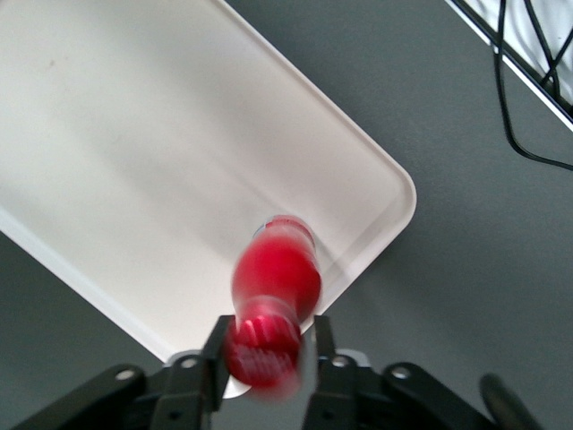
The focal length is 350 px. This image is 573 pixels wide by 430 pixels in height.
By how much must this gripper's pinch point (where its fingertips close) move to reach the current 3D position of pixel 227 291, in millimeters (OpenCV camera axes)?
(-47, 15, 154)

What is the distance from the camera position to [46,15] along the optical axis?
27.8 cm

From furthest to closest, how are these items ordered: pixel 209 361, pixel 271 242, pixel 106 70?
pixel 106 70 > pixel 271 242 > pixel 209 361

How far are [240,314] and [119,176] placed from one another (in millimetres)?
217

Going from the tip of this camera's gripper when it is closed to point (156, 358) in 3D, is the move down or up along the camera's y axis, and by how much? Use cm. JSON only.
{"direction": "down", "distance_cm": 7.9}

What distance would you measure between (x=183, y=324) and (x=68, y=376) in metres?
0.12

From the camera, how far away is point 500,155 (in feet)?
0.97

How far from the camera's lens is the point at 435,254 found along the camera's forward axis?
0.30m

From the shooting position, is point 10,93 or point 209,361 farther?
point 10,93

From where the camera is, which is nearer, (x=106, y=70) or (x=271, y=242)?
(x=271, y=242)

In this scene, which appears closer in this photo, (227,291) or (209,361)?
(209,361)

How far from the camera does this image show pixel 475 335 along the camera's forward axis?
1.034ft

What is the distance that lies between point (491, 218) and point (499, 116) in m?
0.09

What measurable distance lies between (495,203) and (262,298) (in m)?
0.25

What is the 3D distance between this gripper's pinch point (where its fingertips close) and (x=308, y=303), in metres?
0.03

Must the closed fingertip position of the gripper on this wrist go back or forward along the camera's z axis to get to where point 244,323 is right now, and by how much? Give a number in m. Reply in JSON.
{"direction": "back", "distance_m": 0.028}

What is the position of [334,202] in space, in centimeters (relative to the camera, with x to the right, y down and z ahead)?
(3.8, -1.1, 29.9)

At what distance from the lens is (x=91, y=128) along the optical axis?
0.29 metres

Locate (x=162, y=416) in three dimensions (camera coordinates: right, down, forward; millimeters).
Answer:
(-30, 46, 79)

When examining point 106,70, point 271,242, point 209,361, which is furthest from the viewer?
point 106,70

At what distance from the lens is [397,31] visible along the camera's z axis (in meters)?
0.28

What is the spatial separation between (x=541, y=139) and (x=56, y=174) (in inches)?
16.44

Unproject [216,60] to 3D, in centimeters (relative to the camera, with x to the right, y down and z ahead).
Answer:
(-6.2, -12.8, 28.4)

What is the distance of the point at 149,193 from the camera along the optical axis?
0.30 m

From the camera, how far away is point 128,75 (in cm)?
28.5

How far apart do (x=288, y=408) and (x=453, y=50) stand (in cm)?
35.0

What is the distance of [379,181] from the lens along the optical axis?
29.7 cm
